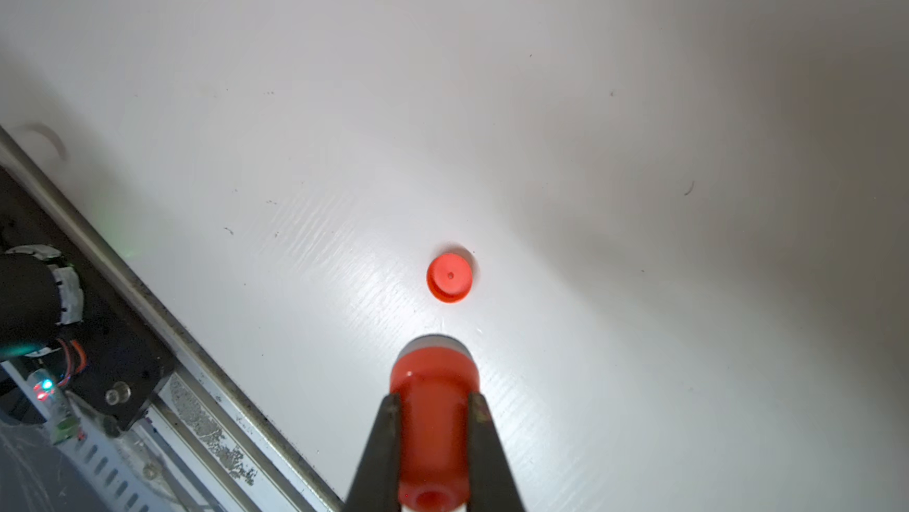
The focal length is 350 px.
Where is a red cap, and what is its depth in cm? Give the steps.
Location: (451, 275)
Edge pixels: (427, 277), (472, 277)
Size in pixels = 472 - 427 = 45 px
Actual size ~ 2.7 cm
Depth = focal length * actual size / size in pixels = 350 * 2.7 / 45 = 21.0 cm
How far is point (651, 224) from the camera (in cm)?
19.2
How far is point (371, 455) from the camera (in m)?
0.068
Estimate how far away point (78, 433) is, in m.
0.241
